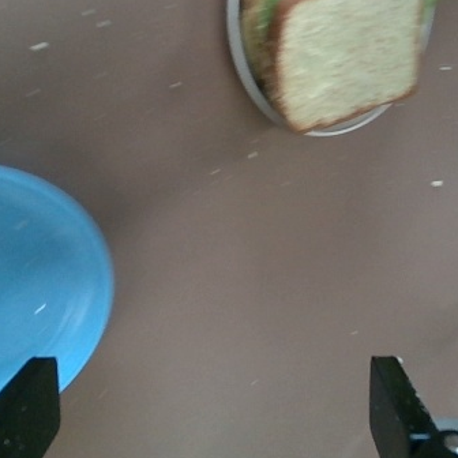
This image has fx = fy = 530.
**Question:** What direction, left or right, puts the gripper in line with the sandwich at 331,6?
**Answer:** right

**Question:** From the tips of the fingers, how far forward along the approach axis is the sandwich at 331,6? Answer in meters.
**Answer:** about 0.204 meters

